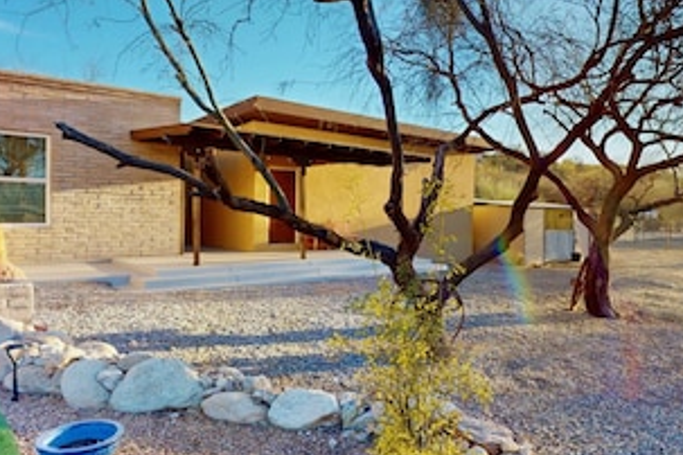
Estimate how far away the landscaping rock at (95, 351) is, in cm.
421.9
